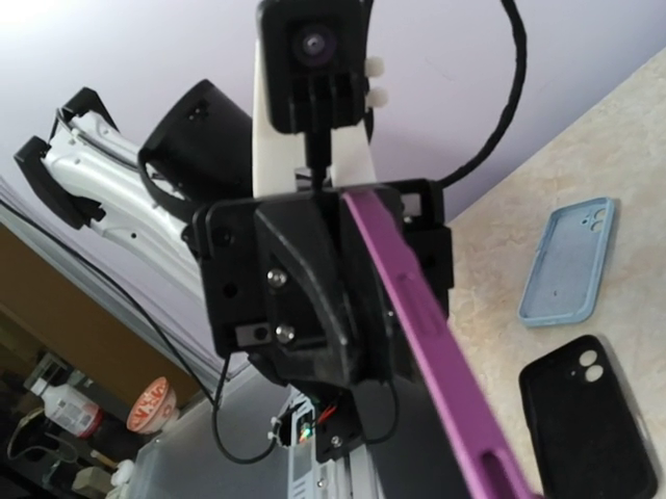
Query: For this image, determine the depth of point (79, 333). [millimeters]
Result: approx. 1586 millimeters
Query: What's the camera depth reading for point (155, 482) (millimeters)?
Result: approx. 793 millimeters
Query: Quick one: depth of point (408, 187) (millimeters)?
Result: approx. 210 millimeters
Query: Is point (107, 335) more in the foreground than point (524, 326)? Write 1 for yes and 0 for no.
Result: 0
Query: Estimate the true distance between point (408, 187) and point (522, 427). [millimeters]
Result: approx. 284 millimeters
